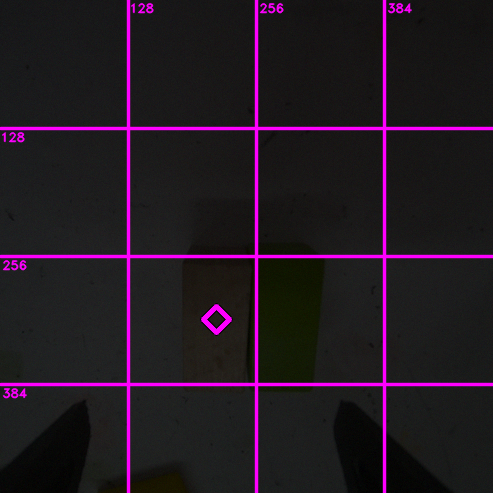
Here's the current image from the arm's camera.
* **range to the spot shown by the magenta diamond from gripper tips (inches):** 1.4
